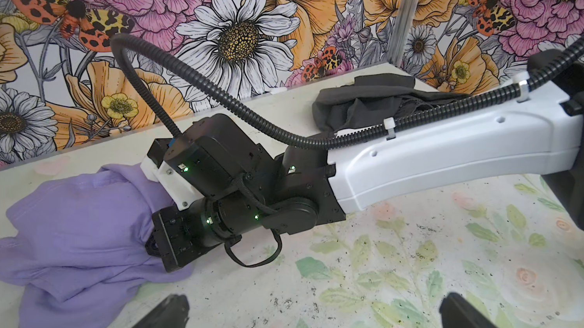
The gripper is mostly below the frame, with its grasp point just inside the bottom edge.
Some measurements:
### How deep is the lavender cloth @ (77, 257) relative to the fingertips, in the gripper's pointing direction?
~0.175 metres.

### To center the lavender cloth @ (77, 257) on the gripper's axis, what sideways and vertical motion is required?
Left 0.280 metres; down 0.150 metres.

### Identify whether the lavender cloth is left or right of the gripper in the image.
Left.

